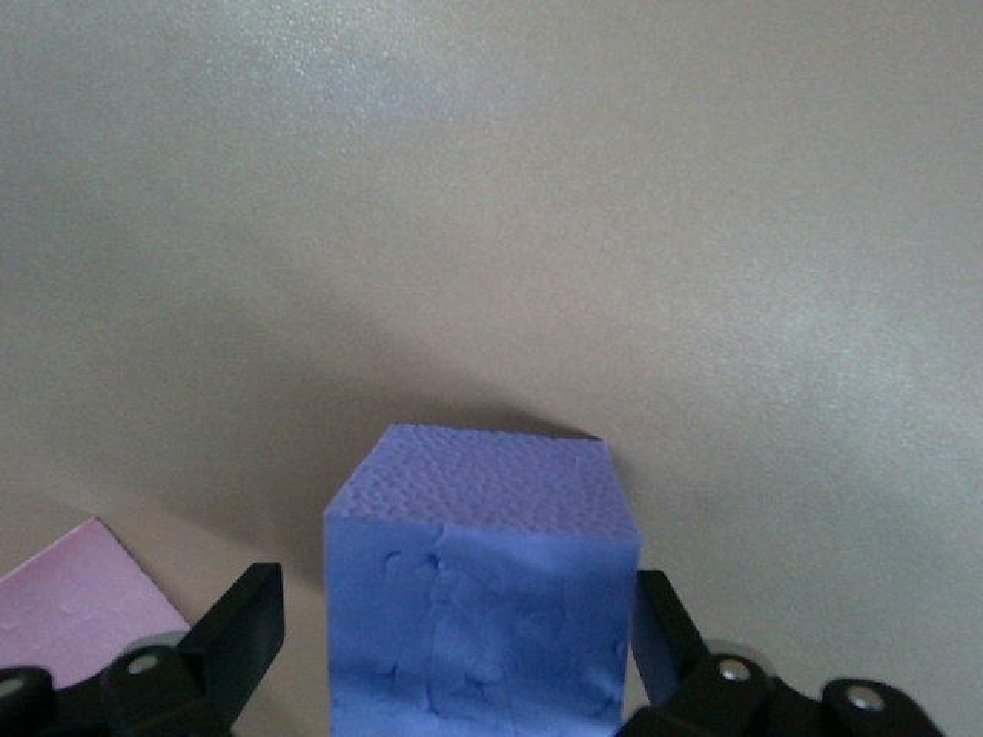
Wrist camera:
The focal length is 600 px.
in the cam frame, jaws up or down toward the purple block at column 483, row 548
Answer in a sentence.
Shift up, then it points at the purple block at column 483, row 548.
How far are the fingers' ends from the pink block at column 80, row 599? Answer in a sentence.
It's 102 mm.
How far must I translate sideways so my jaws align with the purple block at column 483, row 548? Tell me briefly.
Should be 8 mm right.
